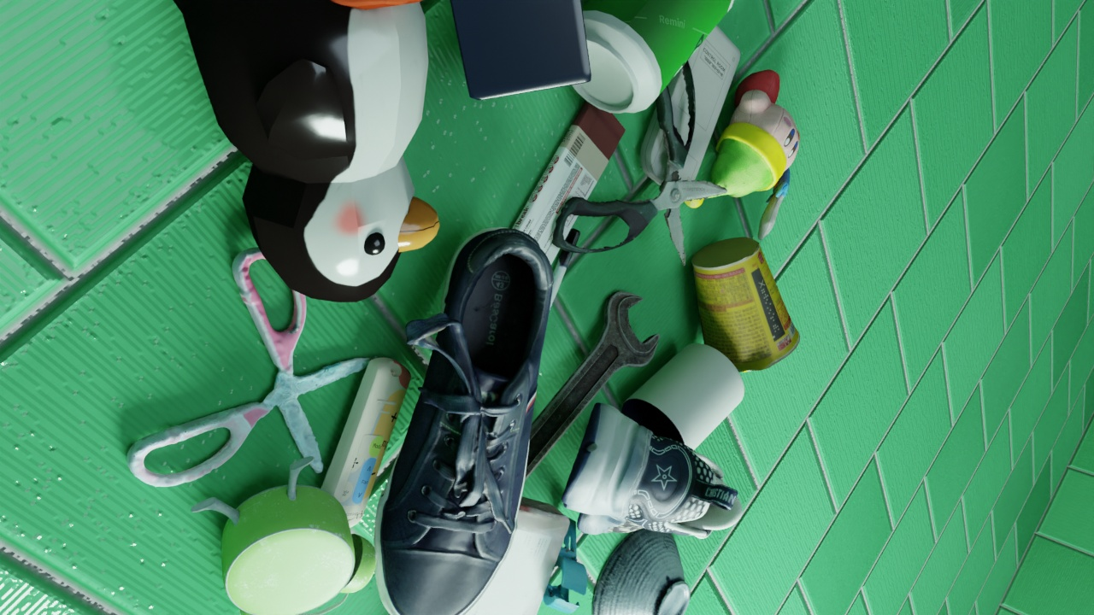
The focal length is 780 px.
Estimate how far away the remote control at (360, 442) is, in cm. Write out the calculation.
Opposite edges: (396, 361), (341, 505)
Physical size across the view ≈ 11.0 cm
Apparent size = √((396 − 341)² + (505 − 361)²) = 154 px
Depth = focal length × physical size ÷ apparent size = 780 × 11.0 ÷ 154 = 55.7 cm
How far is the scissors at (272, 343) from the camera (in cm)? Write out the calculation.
Opposite edges: (260, 251), (134, 477)
Physical size across the view ≈ 16.4 cm
Apparent size = √((260 − 134)² + (477 − 251)²) = 259 px
Depth = focal length × physical size ÷ apparent size = 780 × 16.4 ÷ 259 = 49.4 cm
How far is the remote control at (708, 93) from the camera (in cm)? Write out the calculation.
Opposite edges: (718, 28), (659, 185)
Physical size across the view ≈ 15.3 cm
Apparent size = √((718 − 659)² + (185 − 28)²) = 168 px
Depth = focal length × physical size ÷ apparent size = 780 × 15.3 ÷ 168 = 71.0 cm
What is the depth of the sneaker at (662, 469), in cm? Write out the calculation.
Opposite edges: (562, 501), (740, 501)
Physical size across the view ≈ 15.4 cm
Apparent size = 740 − 562 = 178 px
Depth = focal length × physical size ÷ apparent size = 780 × 15.4 ÷ 178 = 67.5 cm
